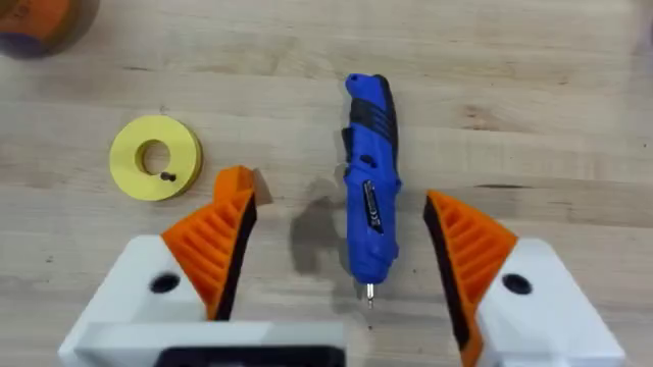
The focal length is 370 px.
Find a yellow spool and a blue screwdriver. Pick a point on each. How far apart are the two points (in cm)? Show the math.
Yellow spool: at (150, 128), depth ≈ 38.3 cm
Blue screwdriver: at (370, 136), depth ≈ 35.9 cm
Offset across the image ≈ 22.4 cm
Depth offset = 38.3 − 35.9 = 2.4 cm
Straight-line distance = √(offset across the image² + depth offset²) = √(22.4² + 2.4²) = 22.5 cm
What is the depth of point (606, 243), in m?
0.384
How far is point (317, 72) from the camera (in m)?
0.405
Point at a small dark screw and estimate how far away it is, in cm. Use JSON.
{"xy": [166, 176], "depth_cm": 36.9}
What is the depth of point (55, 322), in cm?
38.0
